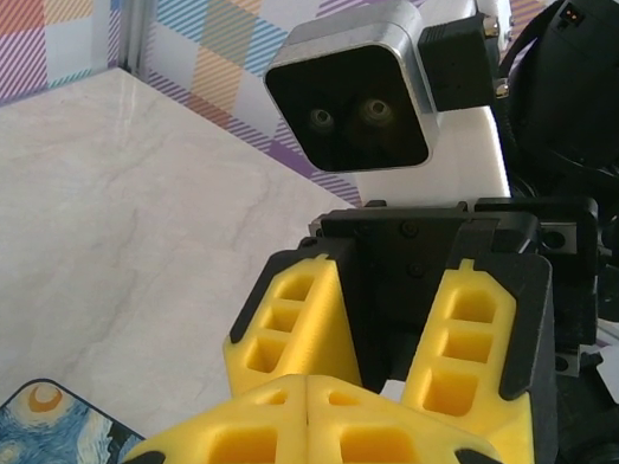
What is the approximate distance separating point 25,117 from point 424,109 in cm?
64.3

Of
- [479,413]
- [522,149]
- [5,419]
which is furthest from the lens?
[5,419]

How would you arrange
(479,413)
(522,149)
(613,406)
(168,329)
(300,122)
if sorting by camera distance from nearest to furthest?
(479,413)
(300,122)
(522,149)
(613,406)
(168,329)

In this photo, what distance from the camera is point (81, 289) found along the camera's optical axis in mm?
459

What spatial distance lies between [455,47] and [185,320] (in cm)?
41.7

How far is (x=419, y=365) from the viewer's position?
104 mm

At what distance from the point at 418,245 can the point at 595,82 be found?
0.092 metres

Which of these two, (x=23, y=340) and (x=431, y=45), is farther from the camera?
(x=23, y=340)

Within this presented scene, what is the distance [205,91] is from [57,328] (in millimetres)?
516

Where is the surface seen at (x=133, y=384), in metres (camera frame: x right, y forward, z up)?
(-0.157, 0.412, -0.135)

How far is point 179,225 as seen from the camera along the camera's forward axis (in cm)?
56.4

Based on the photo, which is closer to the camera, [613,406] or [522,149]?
[522,149]

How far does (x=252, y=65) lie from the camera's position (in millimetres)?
749

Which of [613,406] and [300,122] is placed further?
[613,406]

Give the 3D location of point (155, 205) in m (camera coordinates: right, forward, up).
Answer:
(-0.192, 0.576, 0.033)

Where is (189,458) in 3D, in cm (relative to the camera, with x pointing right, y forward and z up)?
(-1.6, 6.2, -3.0)

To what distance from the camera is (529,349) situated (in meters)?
0.099

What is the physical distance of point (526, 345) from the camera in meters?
0.100

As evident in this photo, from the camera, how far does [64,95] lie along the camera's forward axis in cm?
67.0

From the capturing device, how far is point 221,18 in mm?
729

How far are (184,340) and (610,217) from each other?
381 mm

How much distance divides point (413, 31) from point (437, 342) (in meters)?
0.078

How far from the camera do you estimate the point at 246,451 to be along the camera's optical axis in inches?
2.84
